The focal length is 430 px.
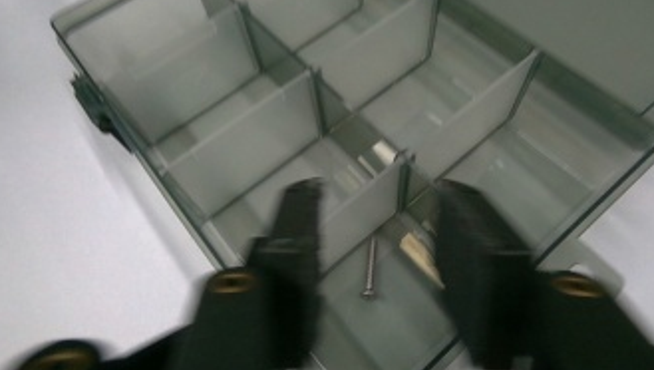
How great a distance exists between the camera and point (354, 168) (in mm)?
179

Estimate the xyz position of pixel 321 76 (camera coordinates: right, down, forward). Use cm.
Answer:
(-0.2, -3.8, 15.1)

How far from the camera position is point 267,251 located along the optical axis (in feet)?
0.244

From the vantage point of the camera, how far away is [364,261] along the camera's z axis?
0.161 metres

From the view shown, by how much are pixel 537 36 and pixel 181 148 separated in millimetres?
170

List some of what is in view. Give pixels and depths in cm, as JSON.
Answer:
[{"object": "screw", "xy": [370, 265], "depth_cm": 15.9}]

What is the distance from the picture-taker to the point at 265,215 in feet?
0.571

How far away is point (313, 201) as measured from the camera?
0.298ft

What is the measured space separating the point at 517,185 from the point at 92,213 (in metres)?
0.176

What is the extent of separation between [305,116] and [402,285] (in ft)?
0.242

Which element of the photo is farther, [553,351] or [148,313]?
[148,313]

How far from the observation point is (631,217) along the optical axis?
0.160 metres

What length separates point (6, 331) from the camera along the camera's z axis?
16.6 centimetres

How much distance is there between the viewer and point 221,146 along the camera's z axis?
0.150 m

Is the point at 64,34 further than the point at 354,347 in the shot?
Yes

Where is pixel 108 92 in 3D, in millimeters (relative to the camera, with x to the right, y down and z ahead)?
(-82, -35, 162)

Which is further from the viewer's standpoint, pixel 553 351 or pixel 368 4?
pixel 368 4

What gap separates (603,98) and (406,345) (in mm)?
105
